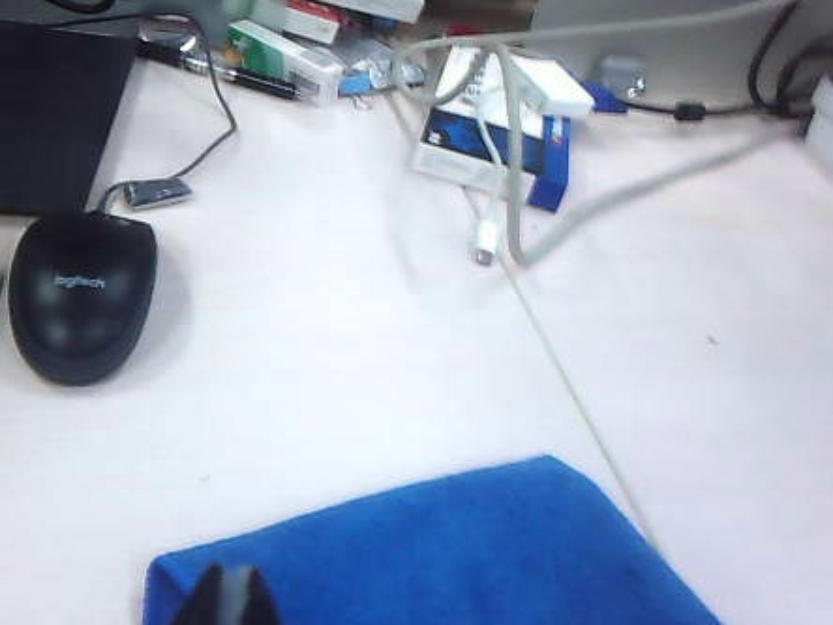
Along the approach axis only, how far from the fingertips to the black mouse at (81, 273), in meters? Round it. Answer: Counting only the direction the gripper points, the black mouse at (81, 273) is ahead of the jaw tips by 0.25m.
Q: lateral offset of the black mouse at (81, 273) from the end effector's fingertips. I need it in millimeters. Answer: To line the gripper up with the black mouse at (81, 273), it needs to move 94mm left.
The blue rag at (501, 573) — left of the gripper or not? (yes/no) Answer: No
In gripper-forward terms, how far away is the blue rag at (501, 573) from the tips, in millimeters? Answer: Looking down the gripper's axis, the fingertips are behind the blue rag at (501, 573) by 142mm.
